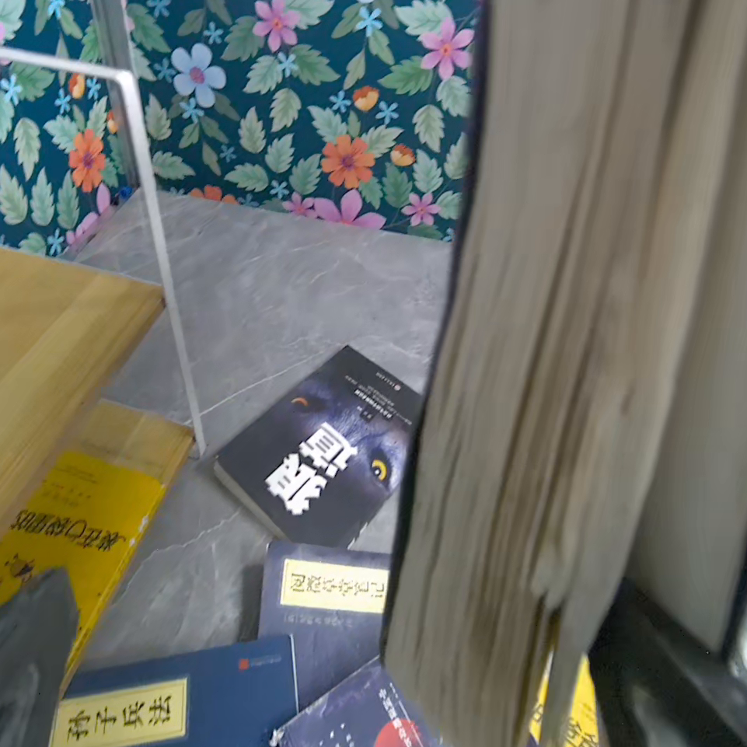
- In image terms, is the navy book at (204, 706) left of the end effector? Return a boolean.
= true
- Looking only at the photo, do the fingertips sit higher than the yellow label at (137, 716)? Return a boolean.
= true
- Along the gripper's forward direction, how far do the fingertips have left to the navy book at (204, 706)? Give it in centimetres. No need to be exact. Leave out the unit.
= 14
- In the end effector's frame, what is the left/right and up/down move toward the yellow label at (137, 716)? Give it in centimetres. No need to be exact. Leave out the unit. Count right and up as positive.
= [-14, -32]
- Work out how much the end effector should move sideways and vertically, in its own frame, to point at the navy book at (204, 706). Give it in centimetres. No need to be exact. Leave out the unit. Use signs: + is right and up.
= [-9, -31]
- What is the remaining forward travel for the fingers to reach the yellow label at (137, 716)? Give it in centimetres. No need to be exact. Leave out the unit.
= 14
